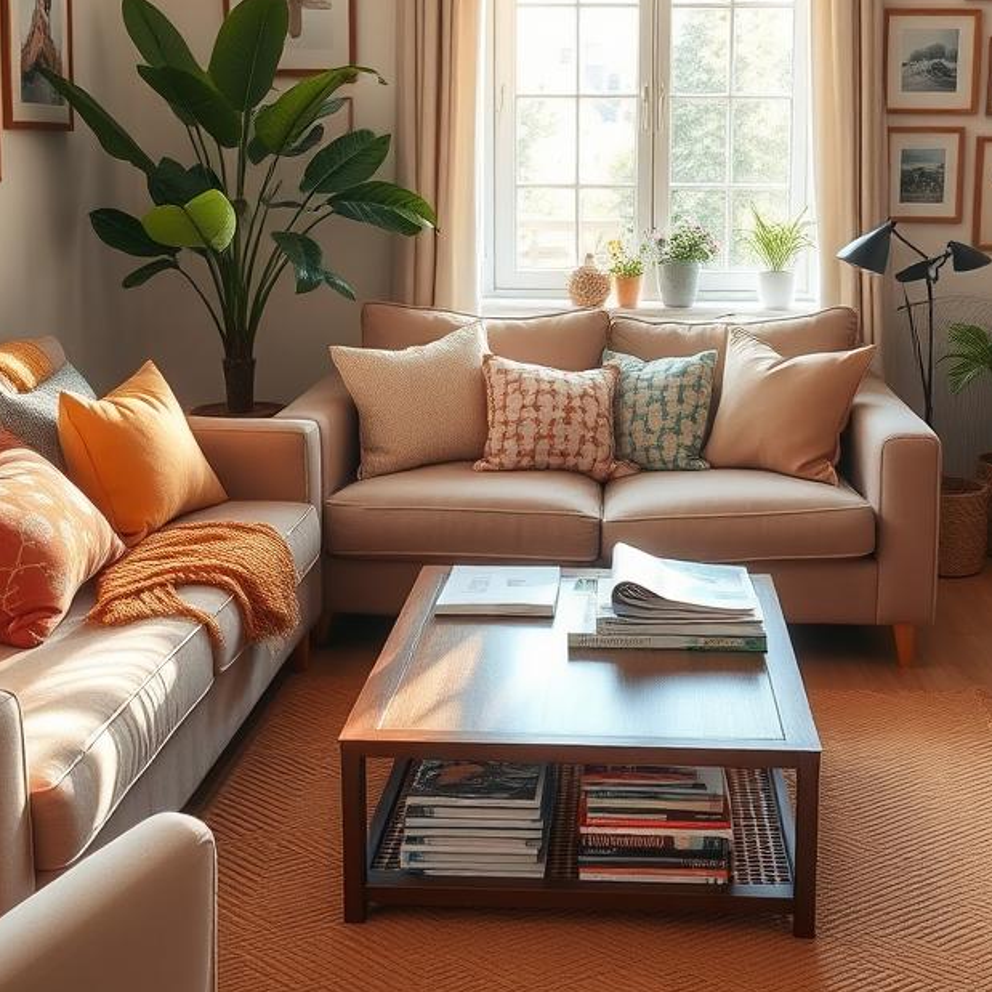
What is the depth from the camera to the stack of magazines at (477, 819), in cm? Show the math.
Opposite edges: (397, 821), (550, 821)
True size across the line of sight ≈ 27.8 cm
Size in pixels = 550 - 397 = 153 px
Focal length ≈ 1370 px
Distance = focal length * true size / size in pixels = 1370 * 27.8 / 153 = 248.9 cm
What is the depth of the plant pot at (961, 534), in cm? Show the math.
Opposite edges: (961, 477), (959, 579)
True size across the line of sight ≈ 32.7 cm
Size in pixels = sqrt((961 - 959)^2 + (579 - 477)^2) = 102 px
Distance = focal length * true size / size in pixels = 1370 * 32.7 / 102 = 439.2 cm
